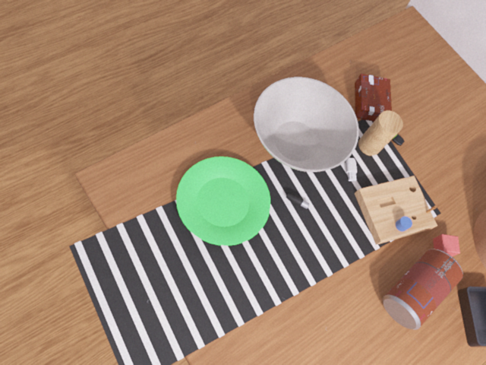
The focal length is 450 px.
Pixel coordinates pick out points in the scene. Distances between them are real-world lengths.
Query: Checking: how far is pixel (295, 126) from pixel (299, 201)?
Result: ~5.8 inches.
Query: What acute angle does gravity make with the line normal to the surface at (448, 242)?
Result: ~0 deg.
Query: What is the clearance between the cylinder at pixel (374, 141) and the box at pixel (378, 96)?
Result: ~1.3 inches.
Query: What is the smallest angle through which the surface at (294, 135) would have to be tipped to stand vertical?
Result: ~90 deg.
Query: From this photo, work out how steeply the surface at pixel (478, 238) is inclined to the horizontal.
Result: ~82 deg.
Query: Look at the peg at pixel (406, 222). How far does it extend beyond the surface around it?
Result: ~0.7 inches.
